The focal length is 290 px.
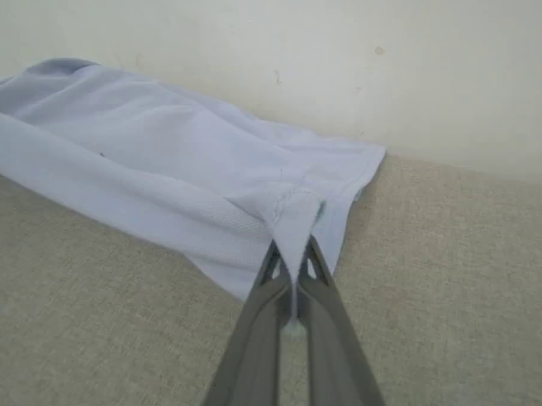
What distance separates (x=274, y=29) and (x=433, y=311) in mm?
328

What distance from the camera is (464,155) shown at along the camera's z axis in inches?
14.80

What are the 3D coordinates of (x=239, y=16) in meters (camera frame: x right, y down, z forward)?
(-0.036, -0.216, 0.341)

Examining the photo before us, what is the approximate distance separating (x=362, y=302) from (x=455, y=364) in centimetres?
6.2

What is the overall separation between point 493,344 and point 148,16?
1.604ft

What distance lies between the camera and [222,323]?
0.183 meters

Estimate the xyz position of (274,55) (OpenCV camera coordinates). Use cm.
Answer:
(0.5, -18.2, 36.2)

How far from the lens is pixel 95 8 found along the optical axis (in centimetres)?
40.1

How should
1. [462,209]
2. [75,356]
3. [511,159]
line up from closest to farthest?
[75,356], [462,209], [511,159]

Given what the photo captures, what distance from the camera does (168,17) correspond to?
1.227 ft

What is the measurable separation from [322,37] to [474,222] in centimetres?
25.0

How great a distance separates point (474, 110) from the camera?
0.326 meters

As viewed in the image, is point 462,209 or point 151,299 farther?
point 462,209

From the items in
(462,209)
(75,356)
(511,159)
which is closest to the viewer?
(75,356)

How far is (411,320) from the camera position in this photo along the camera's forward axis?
0.593 feet

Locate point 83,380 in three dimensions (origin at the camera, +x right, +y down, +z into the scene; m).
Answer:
(-0.102, 0.097, 0.165)

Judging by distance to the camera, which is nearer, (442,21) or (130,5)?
(442,21)

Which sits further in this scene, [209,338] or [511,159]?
[511,159]

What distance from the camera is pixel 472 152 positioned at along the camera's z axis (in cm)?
36.8

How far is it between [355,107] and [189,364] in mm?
340

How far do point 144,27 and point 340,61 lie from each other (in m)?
0.264

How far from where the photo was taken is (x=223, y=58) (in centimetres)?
39.2

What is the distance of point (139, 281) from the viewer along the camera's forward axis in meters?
0.206
